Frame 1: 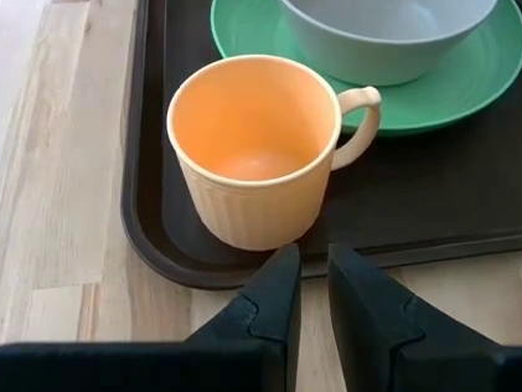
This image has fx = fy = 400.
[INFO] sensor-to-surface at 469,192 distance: 271 millimetres
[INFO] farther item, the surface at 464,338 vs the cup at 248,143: the cup at 248,143
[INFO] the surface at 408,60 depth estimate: 262 millimetres
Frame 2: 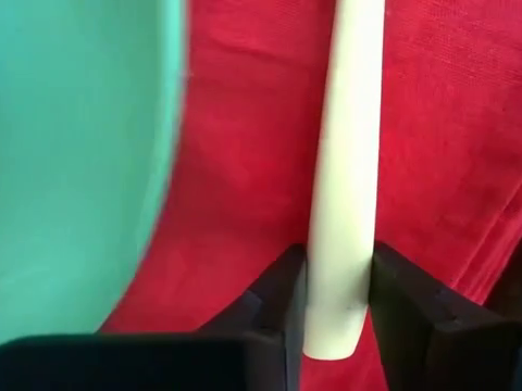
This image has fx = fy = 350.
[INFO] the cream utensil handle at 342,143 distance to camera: 90 millimetres
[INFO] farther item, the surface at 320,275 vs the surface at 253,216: the surface at 253,216
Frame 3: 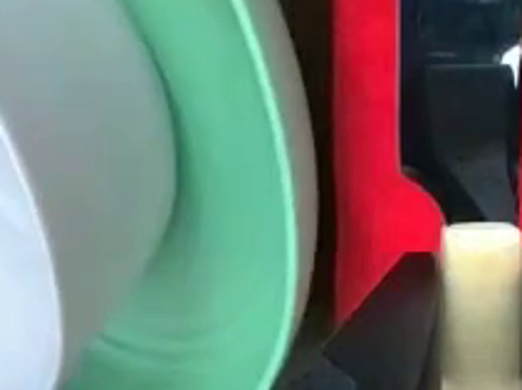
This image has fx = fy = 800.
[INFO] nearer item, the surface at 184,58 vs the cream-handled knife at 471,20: the cream-handled knife at 471,20
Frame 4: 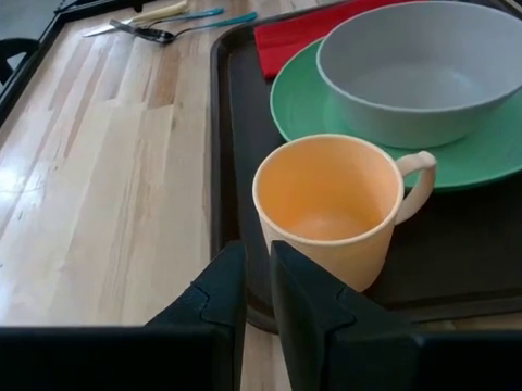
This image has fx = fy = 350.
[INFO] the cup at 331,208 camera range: 270 millimetres
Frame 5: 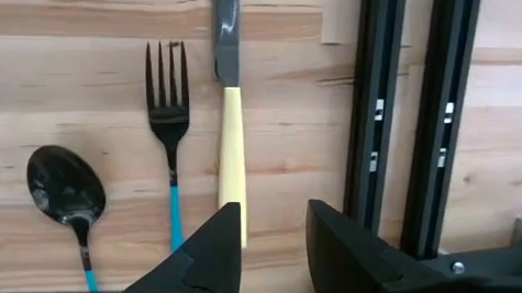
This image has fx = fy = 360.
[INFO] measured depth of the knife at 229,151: 228 millimetres
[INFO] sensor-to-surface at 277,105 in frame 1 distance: 237 millimetres
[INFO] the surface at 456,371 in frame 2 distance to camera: 49 millimetres
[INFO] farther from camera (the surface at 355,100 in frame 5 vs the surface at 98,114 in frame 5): the surface at 355,100 in frame 5
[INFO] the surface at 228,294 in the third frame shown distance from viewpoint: 275 millimetres
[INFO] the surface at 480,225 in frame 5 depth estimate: 299 millimetres
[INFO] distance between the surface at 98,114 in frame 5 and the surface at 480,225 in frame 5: 302 millimetres
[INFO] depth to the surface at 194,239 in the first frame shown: 260 millimetres
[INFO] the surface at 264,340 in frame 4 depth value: 243 millimetres
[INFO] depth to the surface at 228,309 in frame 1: 70 millimetres
